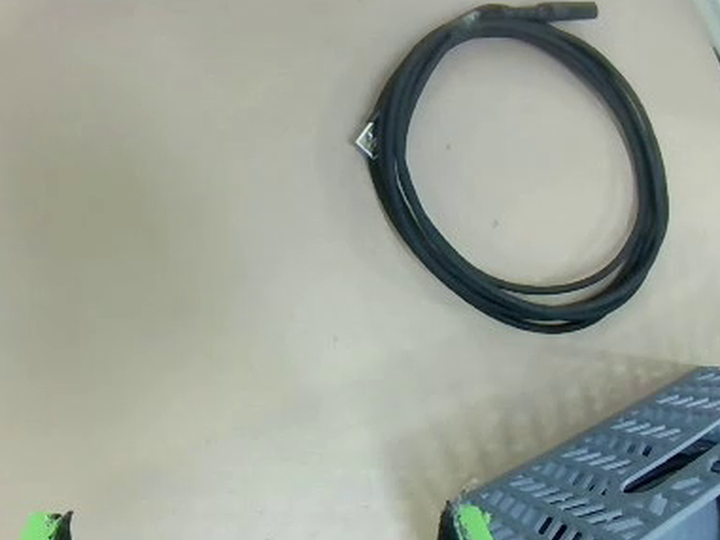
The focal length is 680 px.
Which is more close to camera, the spot at pixel (686,242) or the spot at pixel (120,193)?
A) the spot at pixel (120,193) B) the spot at pixel (686,242)
A
Tell me the distance from the viewpoint to the spot at pixel (679,472).
A) 12.3 cm B) 2.9 cm C) 25.3 cm D) 6.0 cm
C
camera to the spot at pixel (656,310) distance pls
A) 114.6 cm B) 203.5 cm C) 36.3 cm D) 64.5 cm
C
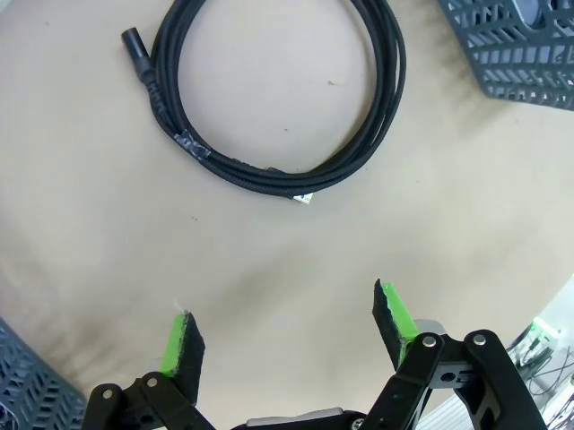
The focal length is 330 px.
Which is more close to camera, the spot at pixel (36,157) or the spot at pixel (489,365)?
A) the spot at pixel (489,365) B) the spot at pixel (36,157)
A
Tell me the distance from the viewpoint to the spot at pixel (90,341).
A) 34.7 cm B) 22.1 cm
B
camera to the spot at pixel (449,98) distance pls
A) 22.1 cm B) 4.8 cm C) 10.3 cm
A
